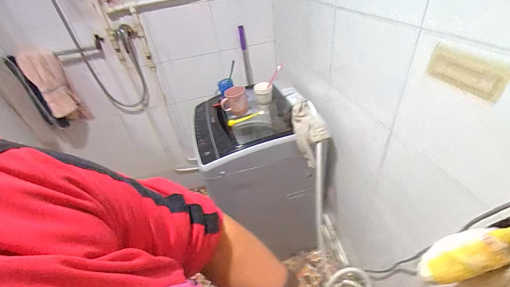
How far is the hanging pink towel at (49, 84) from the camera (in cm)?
112.4
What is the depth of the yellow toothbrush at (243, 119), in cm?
97.5
